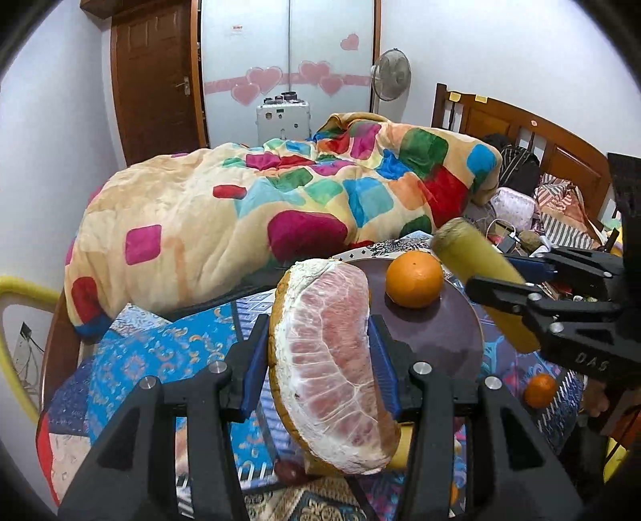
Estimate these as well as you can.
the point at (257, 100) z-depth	159.0 cm
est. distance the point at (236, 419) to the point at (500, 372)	25.3 cm
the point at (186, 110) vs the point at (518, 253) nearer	The point at (518, 253)
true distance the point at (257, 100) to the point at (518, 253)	192.6 cm
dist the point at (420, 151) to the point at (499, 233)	45.3 cm
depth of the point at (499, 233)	74.9 cm
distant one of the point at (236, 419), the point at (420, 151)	The point at (420, 151)
